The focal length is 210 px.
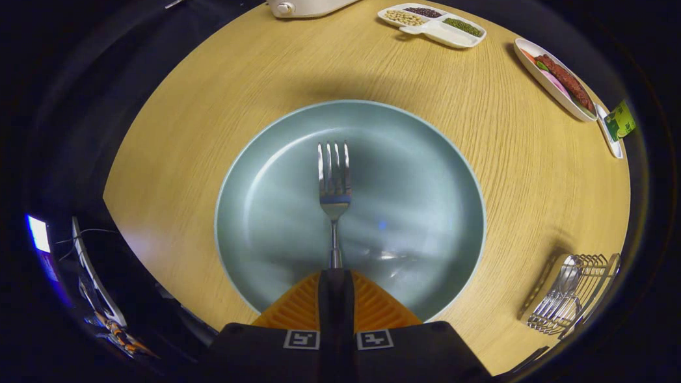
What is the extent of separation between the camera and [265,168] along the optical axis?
171 mm

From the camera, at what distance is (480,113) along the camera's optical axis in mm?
172

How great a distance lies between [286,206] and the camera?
0.169m

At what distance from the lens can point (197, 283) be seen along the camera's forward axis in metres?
0.170

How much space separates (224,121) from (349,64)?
0.163m

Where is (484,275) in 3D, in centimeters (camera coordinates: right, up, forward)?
(12.6, -8.4, 14.1)

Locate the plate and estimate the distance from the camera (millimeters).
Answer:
(438, 163), 156 millimeters

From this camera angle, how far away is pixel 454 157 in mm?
143

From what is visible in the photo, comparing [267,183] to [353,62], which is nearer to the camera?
[267,183]

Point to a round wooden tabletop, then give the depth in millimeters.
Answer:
[177, 144], 209 millimeters

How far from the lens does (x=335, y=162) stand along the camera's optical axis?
0.168 meters

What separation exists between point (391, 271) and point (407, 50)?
0.283m

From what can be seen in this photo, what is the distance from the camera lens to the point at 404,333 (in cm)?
6.1

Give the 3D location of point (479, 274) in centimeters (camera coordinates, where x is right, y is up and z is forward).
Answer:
(11.9, -8.1, 14.2)

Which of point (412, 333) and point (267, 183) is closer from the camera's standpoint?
point (412, 333)

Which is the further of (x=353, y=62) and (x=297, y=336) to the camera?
(x=353, y=62)

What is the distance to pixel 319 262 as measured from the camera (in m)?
0.158

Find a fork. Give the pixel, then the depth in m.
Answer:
[333, 186], 0.163 m

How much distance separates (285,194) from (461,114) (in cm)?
18.9

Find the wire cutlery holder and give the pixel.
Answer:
[587, 287]

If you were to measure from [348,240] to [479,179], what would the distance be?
130 millimetres
